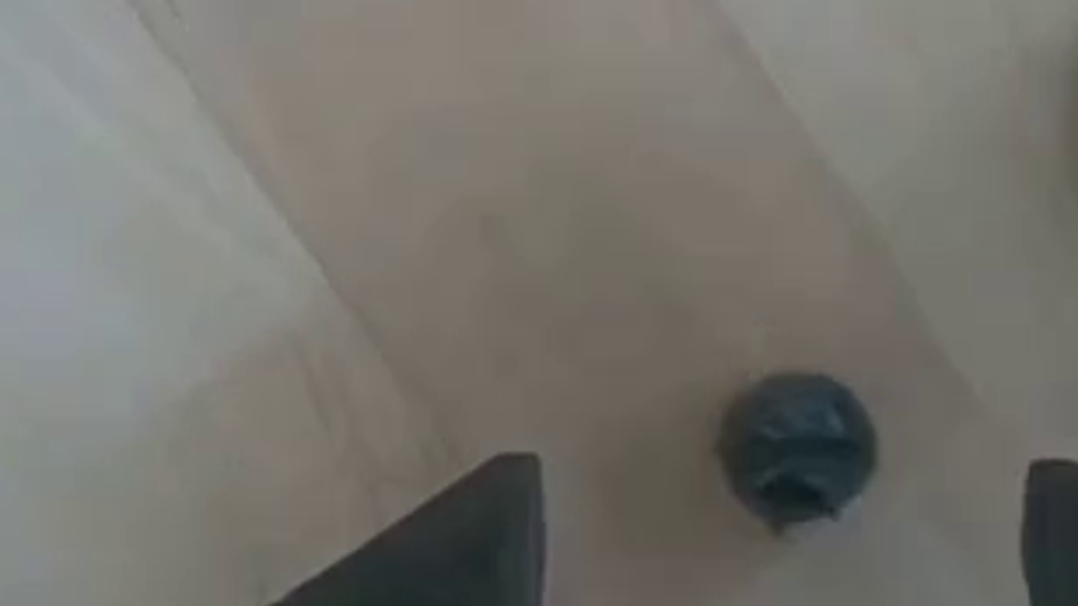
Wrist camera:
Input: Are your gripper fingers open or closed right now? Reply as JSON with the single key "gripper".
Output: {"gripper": "open"}
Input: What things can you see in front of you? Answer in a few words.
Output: A small dark round object, a pale wood-like surface, dark gripper fingers
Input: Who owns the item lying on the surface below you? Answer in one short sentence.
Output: I can't tell who owns it from the photo.
